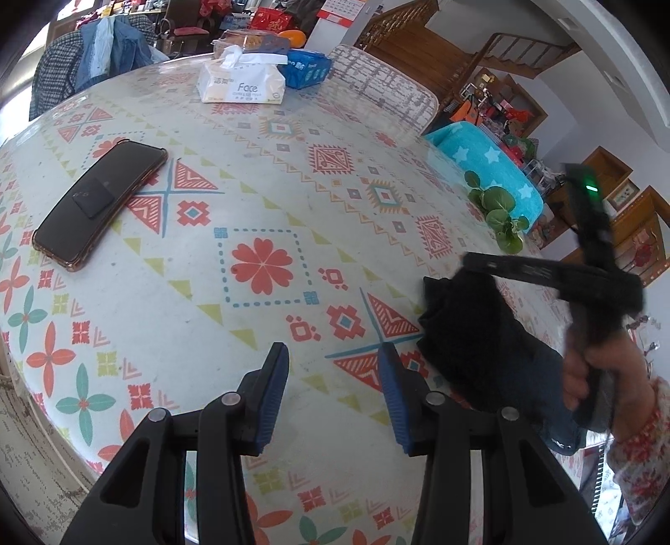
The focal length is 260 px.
* **viewer distance to the surface at 177,209 (cm):** 19.4
* **camera-to-surface at 444,235 distance (cm):** 36.8
* **lens-to-surface at 487,199 distance (cm):** 49.9
